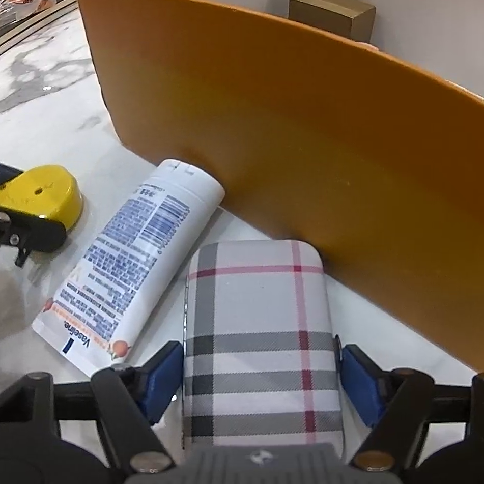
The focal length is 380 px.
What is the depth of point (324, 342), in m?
0.132
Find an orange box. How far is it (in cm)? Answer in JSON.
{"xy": [372, 183], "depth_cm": 12.3}
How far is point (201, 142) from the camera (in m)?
0.171
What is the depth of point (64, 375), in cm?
15.4
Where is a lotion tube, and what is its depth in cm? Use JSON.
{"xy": [138, 255], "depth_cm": 16.5}
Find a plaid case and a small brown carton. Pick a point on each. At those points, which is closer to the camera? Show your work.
Plaid case: at (262, 341), depth ≈ 13.0 cm
Small brown carton: at (331, 13), depth ≈ 23.5 cm
Depths: 13.0 < 23.5
Closer: plaid case
